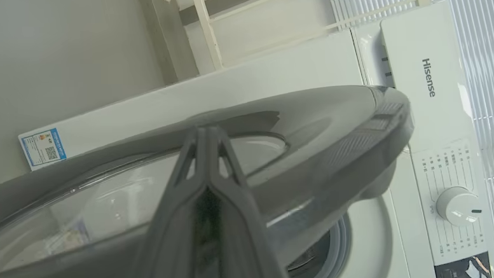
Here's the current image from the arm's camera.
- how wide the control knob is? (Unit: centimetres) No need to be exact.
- The width across the control knob works out to 6cm.
